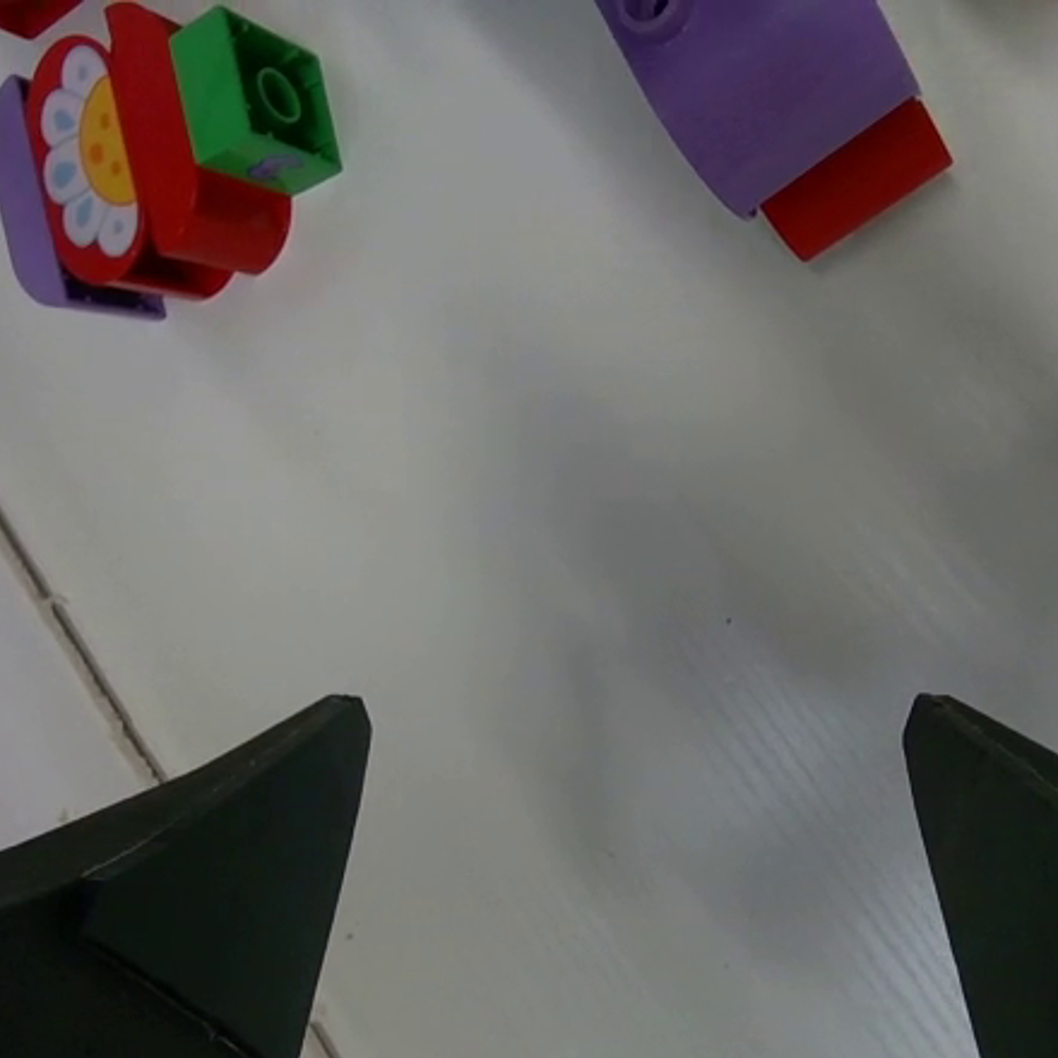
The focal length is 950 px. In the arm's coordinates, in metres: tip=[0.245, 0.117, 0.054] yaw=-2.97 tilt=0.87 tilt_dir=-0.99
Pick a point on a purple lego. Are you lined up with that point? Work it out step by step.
Purple lego: at (758, 85)
Going straight down, the gripper lands at: (768, 660)
Offset right in the picture ≈ 0.022 m
Offset up in the picture ≈ 0.092 m
Picture right, in the arm's axes = (cos(yaw), sin(yaw)) = (cos(-2.97), sin(-2.97)) = (-0.985, -0.171)
Picture up, in the arm's axes = (-sin(yaw), cos(yaw)) = (0.171, -0.985)
Move = offset right × picture right + offset up × picture up = 0.022 × (-0.985, -0.171) + 0.092 × (0.171, -0.985) = (-0.006, -0.094) m
New position = tip + move = (0.245, 0.117) + (-0.006, -0.094) = (0.239, 0.023) m
Distance to move = √((-0.006)² + (-0.094)²) = 0.094 m
Lined up (within 0.02 m)? 0.094 ≥ 0.02, so no
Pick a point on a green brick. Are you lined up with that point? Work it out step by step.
Green brick: at (251, 85)
Going straight down, the gripper lands at: (768, 660)
Offset right in the picture ≈ -0.123 m
Offset up in the picture ≈ 0.138 m
Picture right, in the arm's axes = (cos(yaw), sin(yaw)) = (cos(-2.97), sin(-2.97)) = (-0.985, -0.171)
Picture up, in the arm's axes = (-sin(yaw), cos(yaw)) = (0.171, -0.985)
Move = offset right × picture right + offset up × picture up = -0.123 × (-0.985, -0.171) + 0.138 × (0.171, -0.985) = (0.145, -0.115) m
New position = tip + move = (0.245, 0.117) + (0.145, -0.115) = (0.390, 0.002) m
Distance to move = √(0.145² + (-0.115)²) = 0.185 m
Lined up (within 0.02 m)? 0.185 ≥ 0.02, so no
